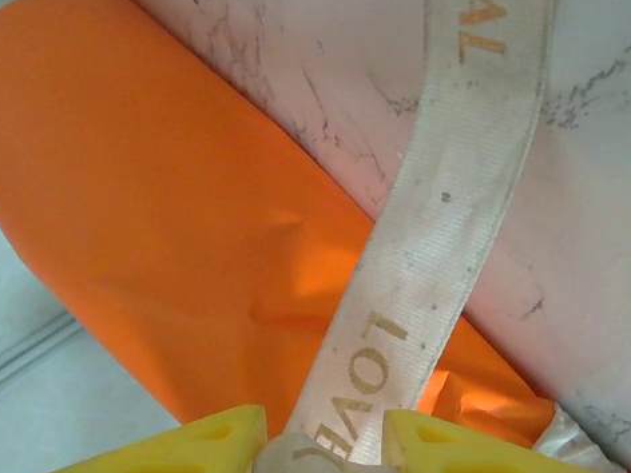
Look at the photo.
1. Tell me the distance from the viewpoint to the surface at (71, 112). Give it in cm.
19.8 centimetres
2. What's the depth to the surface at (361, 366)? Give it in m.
0.113 metres
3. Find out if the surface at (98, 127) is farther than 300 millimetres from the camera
No
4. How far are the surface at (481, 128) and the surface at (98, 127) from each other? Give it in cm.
14.5 centimetres
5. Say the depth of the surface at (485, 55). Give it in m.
0.097 metres
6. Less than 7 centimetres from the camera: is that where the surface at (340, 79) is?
No
